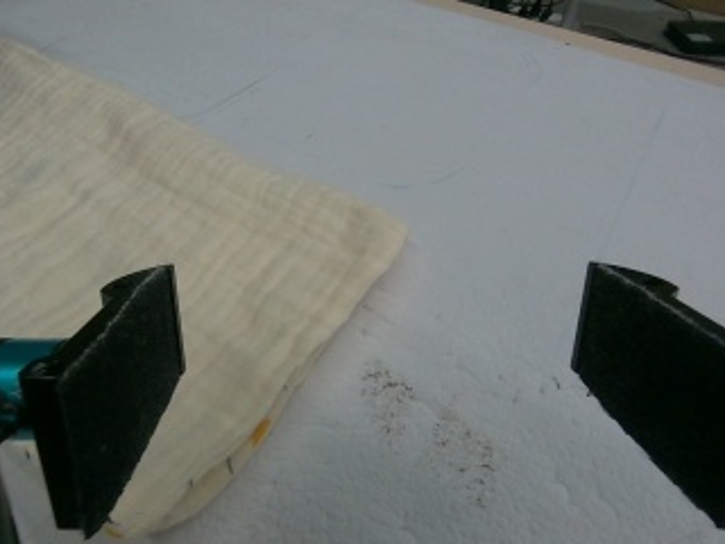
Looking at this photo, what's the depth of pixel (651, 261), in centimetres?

20.9 centimetres

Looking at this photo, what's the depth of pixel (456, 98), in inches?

11.2 inches

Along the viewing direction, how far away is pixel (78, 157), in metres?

0.233 metres

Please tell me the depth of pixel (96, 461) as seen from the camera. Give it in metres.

0.066 metres

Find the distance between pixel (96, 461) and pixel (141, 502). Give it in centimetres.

8.1 centimetres

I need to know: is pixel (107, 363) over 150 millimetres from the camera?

nope

